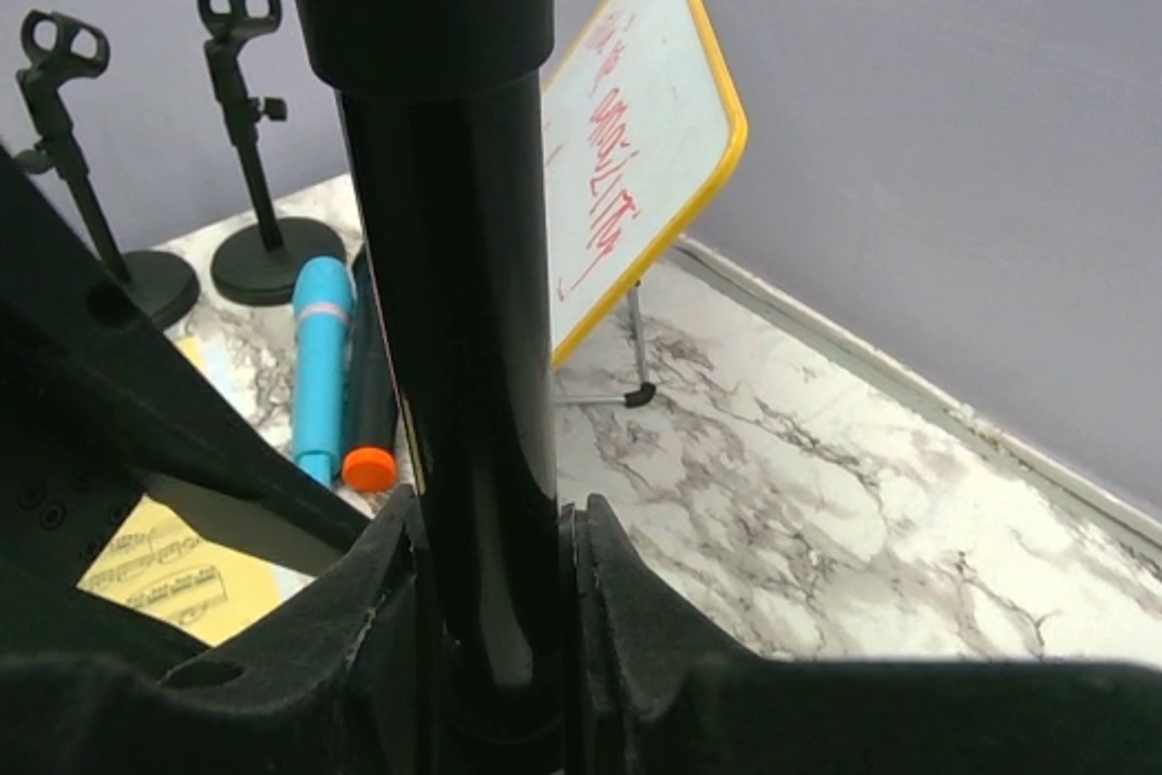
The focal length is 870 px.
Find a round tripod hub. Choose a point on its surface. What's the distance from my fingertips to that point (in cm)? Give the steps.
Where the fingertips would meet: pixel (514, 513), depth ≈ 14.9 cm
Round tripod hub: pixel (255, 277), depth ≈ 70.2 cm
Ahead = object depth - fingertip depth = 70.2 - 14.9 = 55.3 cm
Right of the fingertips ≈ -23.2 cm
Down from the fingertips ≈ -11.9 cm
Total distance = √(ahead² + right² + down²) = √(55.3² + (-23.2)² + (-11.9)²) = 61.1 cm
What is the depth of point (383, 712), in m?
0.09
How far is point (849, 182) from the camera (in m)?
0.58
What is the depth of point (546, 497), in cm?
10.9
